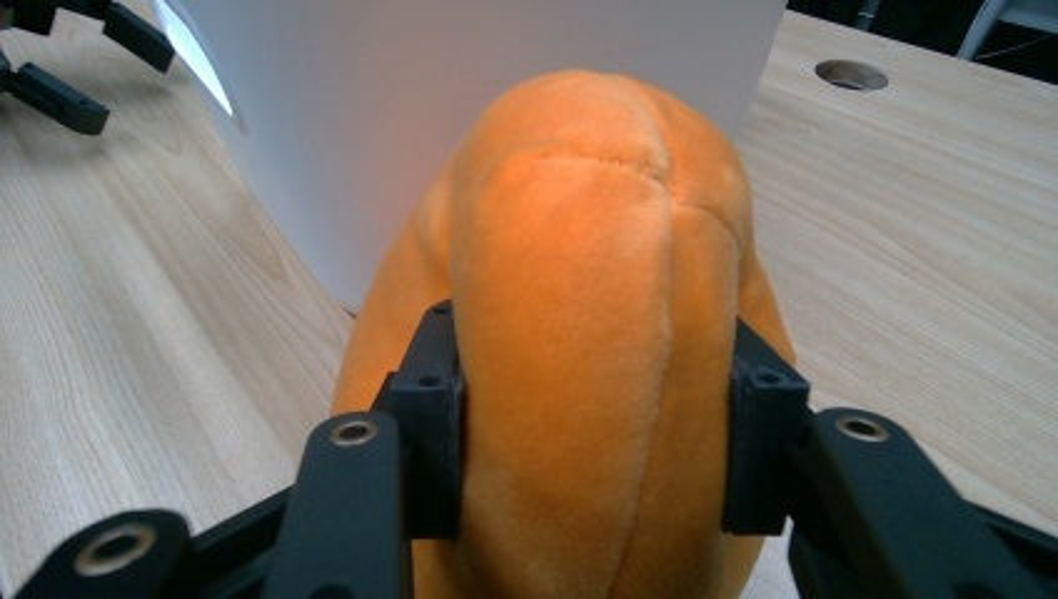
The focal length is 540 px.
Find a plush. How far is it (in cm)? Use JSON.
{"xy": [577, 230], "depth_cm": 6.8}
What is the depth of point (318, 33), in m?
0.131
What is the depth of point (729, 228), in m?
0.078
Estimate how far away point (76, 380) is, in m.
0.210
